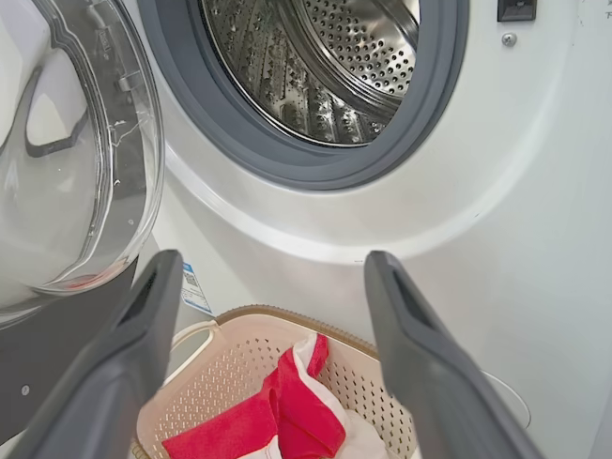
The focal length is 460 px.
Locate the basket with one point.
[221, 377]

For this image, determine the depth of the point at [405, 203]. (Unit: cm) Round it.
About 44cm

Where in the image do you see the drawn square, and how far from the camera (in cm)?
Can't see any drawn square

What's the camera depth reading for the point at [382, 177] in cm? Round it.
About 45cm

